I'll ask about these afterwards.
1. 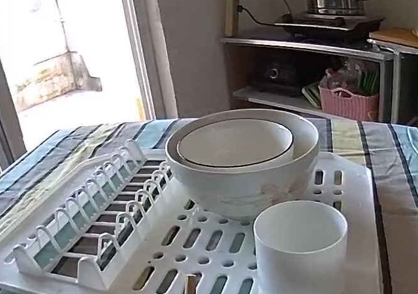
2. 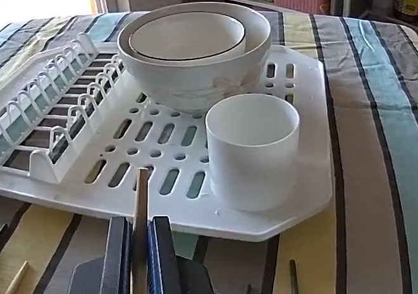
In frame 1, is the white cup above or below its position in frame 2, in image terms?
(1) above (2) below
(2)
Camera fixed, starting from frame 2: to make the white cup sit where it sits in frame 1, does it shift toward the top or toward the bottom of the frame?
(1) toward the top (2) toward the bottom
(2)
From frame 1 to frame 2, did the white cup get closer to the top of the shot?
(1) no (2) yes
(2)
